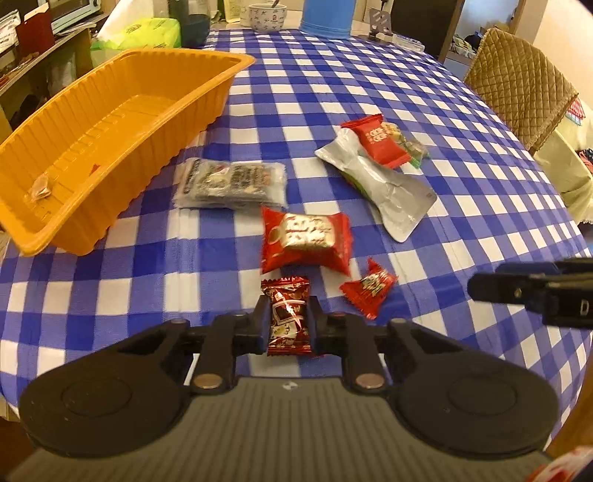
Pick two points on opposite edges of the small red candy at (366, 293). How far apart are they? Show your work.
Actual size ~ 3.1 cm
Edge pixels: (354, 306), (387, 272)
Apparent size = sqrt((387 - 354)**2 + (306 - 272)**2) = 47 px
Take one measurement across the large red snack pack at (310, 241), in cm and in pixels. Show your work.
Actual size ~ 6.1 cm
Edge pixels: (263, 240), (351, 243)
Apparent size = sqrt((351 - 263)**2 + (243 - 240)**2) = 88 px
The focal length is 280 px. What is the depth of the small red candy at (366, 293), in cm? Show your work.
Depth = focal length * actual size / apparent size = 280 * 3.1 / 47 = 18.5 cm
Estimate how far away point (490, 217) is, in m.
0.243
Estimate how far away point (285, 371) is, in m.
0.151
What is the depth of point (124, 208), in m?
0.201
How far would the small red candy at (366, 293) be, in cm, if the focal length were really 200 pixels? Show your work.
Depth = focal length * actual size / apparent size = 200 * 3.1 / 47 = 13.2 cm
